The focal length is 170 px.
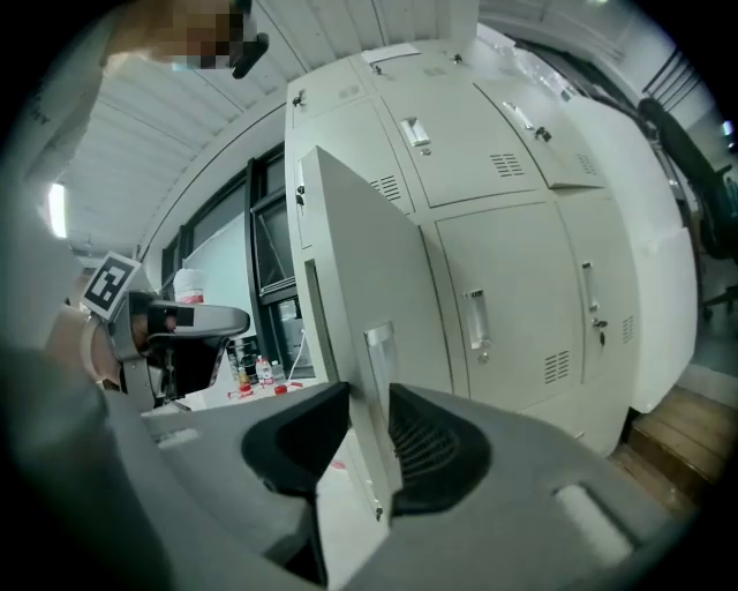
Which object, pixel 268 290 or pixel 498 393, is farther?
pixel 268 290

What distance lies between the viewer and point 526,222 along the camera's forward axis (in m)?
0.263

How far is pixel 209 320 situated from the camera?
0.135m

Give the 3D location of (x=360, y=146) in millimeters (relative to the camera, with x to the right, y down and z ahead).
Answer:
(-25, -370, 349)

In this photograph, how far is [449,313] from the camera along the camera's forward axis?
11.94 inches

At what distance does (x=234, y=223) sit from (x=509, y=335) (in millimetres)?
2280

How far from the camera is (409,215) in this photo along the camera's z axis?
1.054ft

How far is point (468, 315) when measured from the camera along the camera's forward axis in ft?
0.965

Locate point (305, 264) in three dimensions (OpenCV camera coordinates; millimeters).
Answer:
(-150, -72, 381)

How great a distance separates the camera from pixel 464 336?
0.296m

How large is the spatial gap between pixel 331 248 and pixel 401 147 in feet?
1.277

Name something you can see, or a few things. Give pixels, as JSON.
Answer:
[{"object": "door", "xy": [358, 266]}]

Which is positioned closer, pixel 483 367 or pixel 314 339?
pixel 483 367

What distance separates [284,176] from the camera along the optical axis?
1466 millimetres

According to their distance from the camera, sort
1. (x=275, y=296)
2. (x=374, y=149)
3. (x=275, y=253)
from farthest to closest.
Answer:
(x=275, y=253), (x=275, y=296), (x=374, y=149)

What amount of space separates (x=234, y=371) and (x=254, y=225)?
4.093 ft

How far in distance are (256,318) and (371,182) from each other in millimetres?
1379

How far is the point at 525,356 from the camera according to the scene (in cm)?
26.3
